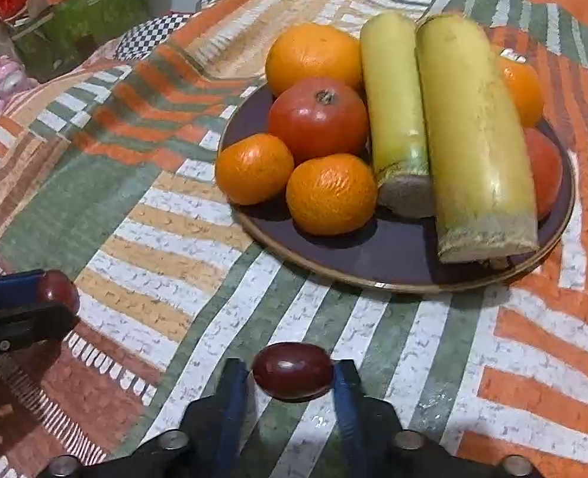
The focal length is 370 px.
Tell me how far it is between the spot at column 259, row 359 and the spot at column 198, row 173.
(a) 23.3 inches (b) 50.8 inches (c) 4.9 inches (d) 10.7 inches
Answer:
(c) 4.9 inches
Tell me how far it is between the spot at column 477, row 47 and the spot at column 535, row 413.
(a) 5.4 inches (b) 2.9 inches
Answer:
(a) 5.4 inches
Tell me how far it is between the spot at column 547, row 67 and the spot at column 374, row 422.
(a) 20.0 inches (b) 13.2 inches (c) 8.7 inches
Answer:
(b) 13.2 inches
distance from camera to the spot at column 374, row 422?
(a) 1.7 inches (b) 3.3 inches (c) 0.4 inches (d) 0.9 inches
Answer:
(b) 3.3 inches
